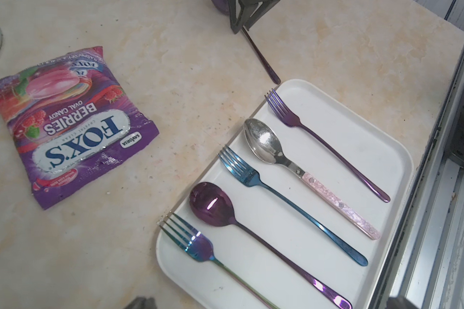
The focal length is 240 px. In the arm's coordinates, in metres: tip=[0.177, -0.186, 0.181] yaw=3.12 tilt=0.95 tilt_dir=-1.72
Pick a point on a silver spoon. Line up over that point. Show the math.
Silver spoon: at (262, 141)
Spot straight below the gripper: (232, 295)
Offset right in the image ≈ 0.030 m
Offset up in the image ≈ 0.158 m
Image right, in the arm's axes = (cos(yaw), sin(yaw)) = (cos(3.12), sin(3.12)) = (-1.000, 0.022)
Image up, in the arm's axes = (-sin(yaw), cos(yaw)) = (-0.022, -1.000)
Move = offset right × image right + offset up × image up = 0.030 × (-1.000, 0.022) + 0.158 × (-0.022, -1.000) = (-0.033, -0.157) m
New position = tip + move = (0.177, -0.186) + (-0.033, -0.157) = (0.144, -0.343) m
Distance to move = √((-0.033)² + (-0.157)²) = 0.160 m
Lined up before moving (within 0.02 m)? 0.160 ≥ 0.02, so no
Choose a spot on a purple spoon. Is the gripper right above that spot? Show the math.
Purple spoon: at (209, 201)
Spot straight below the gripper: (232, 295)
Offset right in the image ≈ -0.028 m
Offset up in the image ≈ 0.078 m
Image right, in the arm's axes = (cos(yaw), sin(yaw)) = (cos(3.12), sin(3.12)) = (-1.000, 0.022)
Image up, in the arm's axes = (-sin(yaw), cos(yaw)) = (-0.022, -1.000)
Move = offset right × image right + offset up × image up = -0.028 × (-1.000, 0.022) + 0.078 × (-0.022, -1.000) = (0.026, -0.079) m
New position = tip + move = (0.177, -0.186) + (0.026, -0.079) = (0.203, -0.265) m
Distance to move = √(0.026² + (-0.079)²) = 0.083 m
Lined up (within 0.02 m)? 0.083 ≥ 0.02, so no
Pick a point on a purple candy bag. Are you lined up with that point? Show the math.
Purple candy bag: at (79, 128)
Spot straight below the gripper: (232, 295)
Offset right in the image ≈ -0.168 m
Offset up in the image ≈ 0.145 m
Image right, in the arm's axes = (cos(yaw), sin(yaw)) = (cos(3.12), sin(3.12)) = (-1.000, 0.022)
Image up, in the arm's axes = (-sin(yaw), cos(yaw)) = (-0.022, -1.000)
Move = offset right × image right + offset up × image up = -0.168 × (-1.000, 0.022) + 0.145 × (-0.022, -1.000) = (0.165, -0.149) m
New position = tip + move = (0.177, -0.186) + (0.165, -0.149) = (0.342, -0.335) m
Distance to move = √(0.165² + (-0.149)²) = 0.222 m
Lined up (within 0.02 m)? 0.222 ≥ 0.02, so no
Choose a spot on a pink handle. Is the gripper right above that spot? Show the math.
Pink handle: at (342, 208)
Spot straight below the gripper: (232, 295)
Offset right in the image ≈ 0.129 m
Offset up in the image ≈ 0.087 m
Image right, in the arm's axes = (cos(yaw), sin(yaw)) = (cos(3.12), sin(3.12)) = (-1.000, 0.022)
Image up, in the arm's axes = (-sin(yaw), cos(yaw)) = (-0.022, -1.000)
Move = offset right × image right + offset up × image up = 0.129 × (-1.000, 0.022) + 0.087 × (-0.022, -1.000) = (-0.131, -0.084) m
New position = tip + move = (0.177, -0.186) + (-0.131, -0.084) = (0.046, -0.270) m
Distance to move = √((-0.131)² + (-0.084)²) = 0.156 m
Lined up (within 0.02 m)? 0.156 ≥ 0.02, so no
